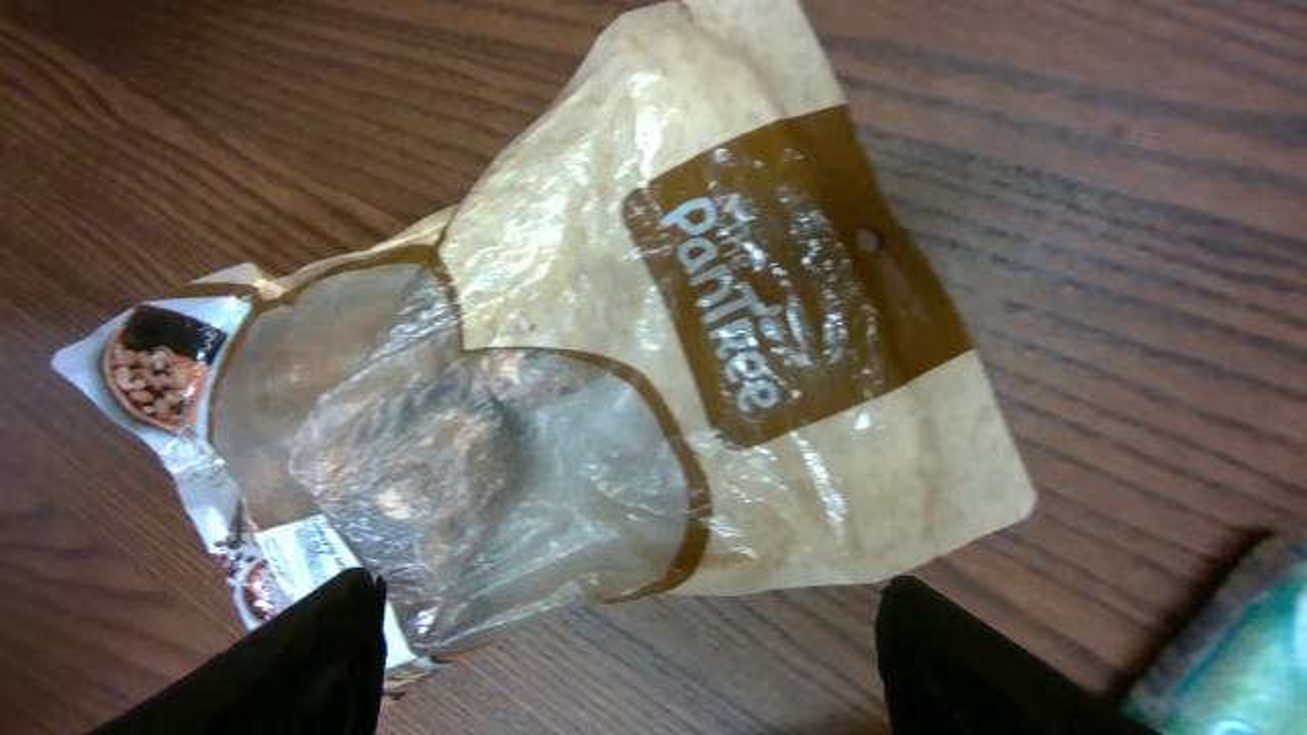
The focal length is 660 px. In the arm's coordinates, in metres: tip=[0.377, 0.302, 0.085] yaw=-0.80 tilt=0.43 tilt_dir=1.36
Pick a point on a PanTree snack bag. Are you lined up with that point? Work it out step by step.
PanTree snack bag: pixel (623, 395)
Spot straight below the gripper: (719, 484)
Offset right in the image ≈ -0.024 m
Offset up in the image ≈ 0.022 m
Image right, in the arm's axes = (cos(yaw), sin(yaw)) = (cos(-0.80), sin(-0.80)) = (0.697, -0.717)
Image up, in the arm's axes = (-sin(yaw), cos(yaw)) = (0.717, 0.697)
Move = offset right × image right + offset up × image up = -0.024 × (0.697, -0.717) + 0.022 × (0.717, 0.697) = (-0.001, 0.033) m
New position = tip + move = (0.377, 0.302) + (-0.001, 0.033) = (0.376, 0.335) m
Length of the move = √((-0.001)² + 0.033²) = 0.033 m
Lined up (within 0.02 m)? 0.033 ≥ 0.02, so no
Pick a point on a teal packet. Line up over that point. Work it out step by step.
Teal packet: pixel (1222, 687)
Spot straight below the gripper: (719, 484)
Offset right in the image ≈ 0.106 m
Offset up in the image ≈ -0.033 m
Image right, in the arm's axes = (cos(yaw), sin(yaw)) = (cos(-0.80), sin(-0.80)) = (0.697, -0.717)
Image up, in the arm's axes = (-sin(yaw), cos(yaw)) = (0.717, 0.697)
Move = offset right × image right + offset up × image up = 0.106 × (0.697, -0.717) + (-0.033) × (0.717, 0.697) = (0.050, -0.099) m
New position = tip + move = (0.377, 0.302) + (0.050, -0.099) = (0.427, 0.203) m
Length of the move = √(0.050² + (-0.099)²) = 0.111 m
Lined up before moving (within 0.02 m)? 0.111 ≥ 0.02, so no
